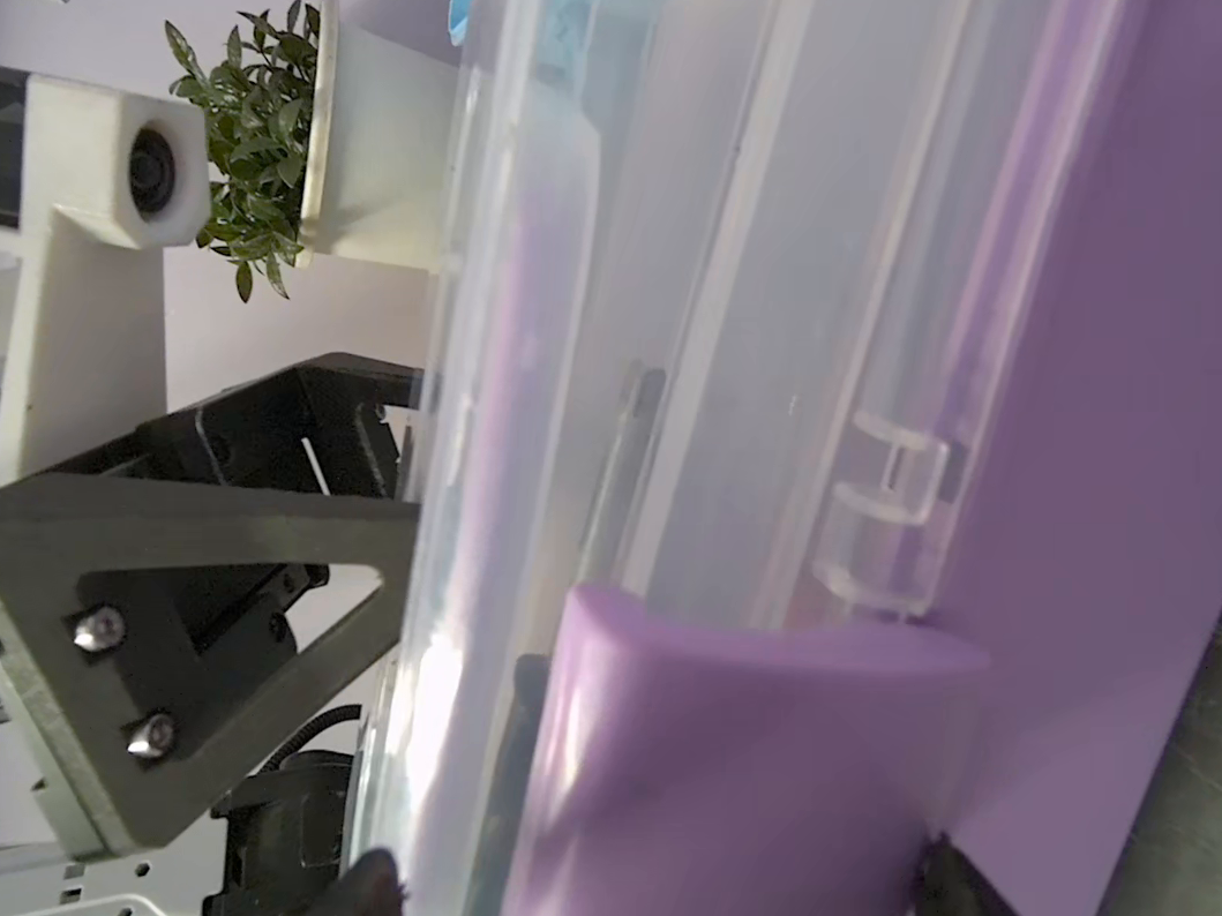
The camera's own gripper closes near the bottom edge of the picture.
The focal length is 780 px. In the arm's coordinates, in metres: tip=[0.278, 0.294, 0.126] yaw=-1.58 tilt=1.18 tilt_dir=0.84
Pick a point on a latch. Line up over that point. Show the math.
Latch: at (741, 840)
Going straight down, the gripper lands at: (1038, 833)
Gap right in the picture ≈ 0.018 m, ignoring height (the point only appears left of the landing spot because of the viewpoint)
Gap up in the picture ≈ 0.010 m
Picture right, in the arm's axes = (cos(yaw), sin(yaw)) = (cos(-1.58), sin(-1.58)) = (-0.009, -1.000)
Picture up, in the arm's axes = (-sin(yaw), cos(yaw)) = (1.000, -0.009)
Move = gap right × picture right + gap up × picture up = 0.018 × (-0.009, -1.000) + 0.010 × (1.000, -0.009) = (0.010, -0.018) m
Target = tip + move = (0.278, 0.294) + (0.010, -0.018) = (0.288, 0.276) m
Distance to move = √(0.010² + (-0.018)²) = 0.021 m
Lined up to begin with (within 0.02 m)? 0.021 ≥ 0.02, so no
